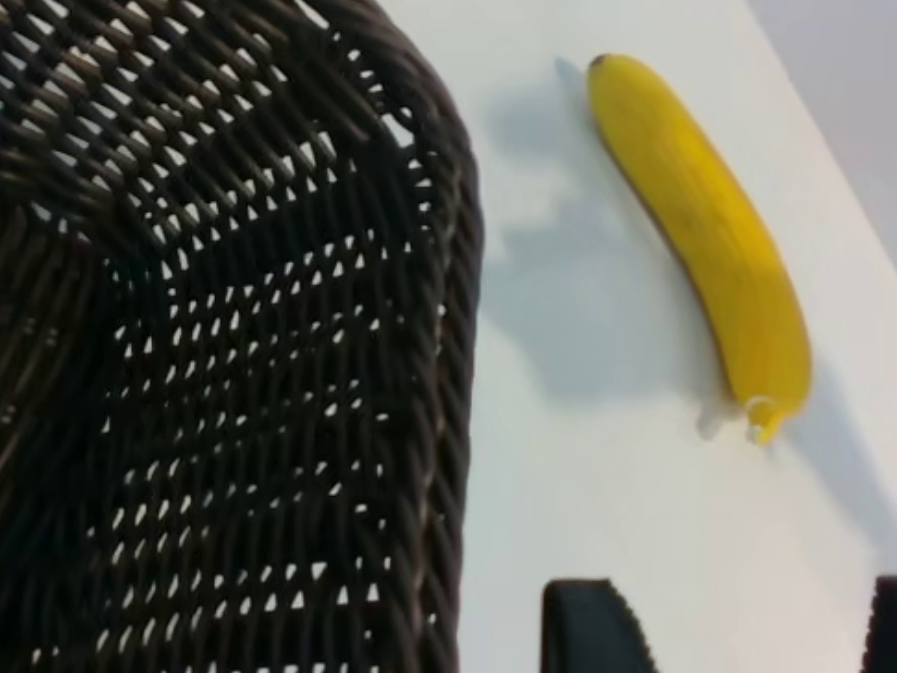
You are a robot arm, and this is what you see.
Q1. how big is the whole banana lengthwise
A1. 17.9 cm

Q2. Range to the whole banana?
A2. 43.4 cm

